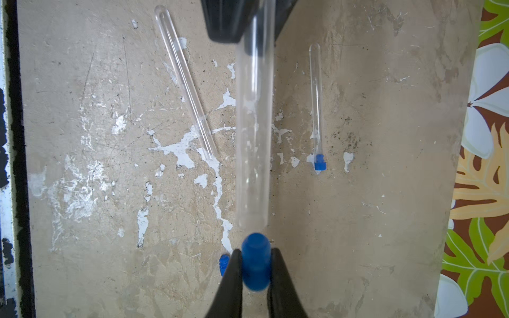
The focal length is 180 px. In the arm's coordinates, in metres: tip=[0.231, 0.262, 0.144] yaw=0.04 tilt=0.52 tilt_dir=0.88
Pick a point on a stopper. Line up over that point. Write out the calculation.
Stopper: at (255, 264)
Where the gripper would land: (254, 260)
Offset right in the image: about -0.005 m
Offset up in the image: about 0.008 m, after correcting for the viewing angle (in raw pixels, the point is below the landing spot)
Image right, in the arm's axes = (cos(yaw), sin(yaw)) = (cos(0.04), sin(0.04)) = (0.999, 0.040)
Image up, in the arm's axes = (-sin(yaw), cos(yaw)) = (-0.040, 0.999)
Move = offset right * image right + offset up * image up = -0.005 * (0.999, 0.040) + 0.008 * (-0.040, 0.999) = (-0.005, 0.008) m
Target = tip + move = (0.231, 0.262) + (-0.005, 0.008) = (0.226, 0.270) m
Length of the move = sqrt((-0.005)^2 + 0.008^2) = 0.009 m
Lined up to begin with (within 0.02 m)? 0.009 < 0.02, so yes
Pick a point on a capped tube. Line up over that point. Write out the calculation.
Capped tube: at (316, 104)
Where the gripper would land: (254, 260)
Offset right in the image: about 0.143 m
Offset up in the image: about 0.109 m
Image right, in the arm's axes = (cos(yaw), sin(yaw)) = (cos(0.04), sin(0.04)) = (0.999, 0.040)
Image up, in the arm's axes = (-sin(yaw), cos(yaw)) = (-0.040, 0.999)
Move = offset right * image right + offset up * image up = 0.143 * (0.999, 0.040) + 0.109 * (-0.040, 0.999) = (0.138, 0.115) m
Target = tip + move = (0.231, 0.262) + (0.138, 0.115) = (0.369, 0.377) m
Length of the move = sqrt(0.138^2 + 0.115^2) = 0.180 m
Lined up to begin with (within 0.02 m)? 0.180 >= 0.02, so no
